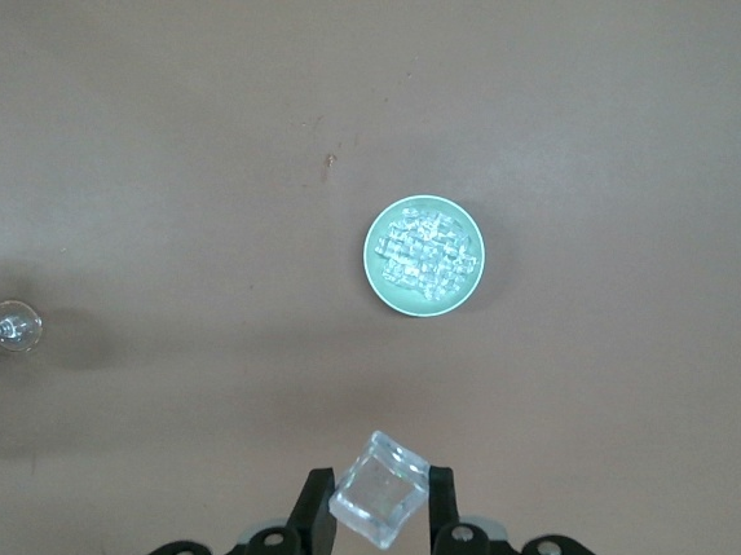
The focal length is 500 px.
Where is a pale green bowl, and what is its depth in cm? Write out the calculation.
Position in the image: (405, 300)
Edge pixels: (424, 195), (424, 316)
Apparent size = 316 - 195 = 121 px
True size ≈ 13.5 cm
Distance = focal length * true size / apparent size = 500 * 13.5 / 121 = 55.8 cm
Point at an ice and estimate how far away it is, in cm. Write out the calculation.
Position in the image: (386, 485)
Edge pixels: (353, 529), (411, 451)
Apparent size = sqrt((411 - 353)^2 + (529 - 451)^2) = 97 px
True size ≈ 3.3 cm
Distance = focal length * true size / apparent size = 500 * 3.3 / 97 = 17.0 cm
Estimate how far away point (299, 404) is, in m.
0.645
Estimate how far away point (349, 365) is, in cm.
63.4
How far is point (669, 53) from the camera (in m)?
0.562
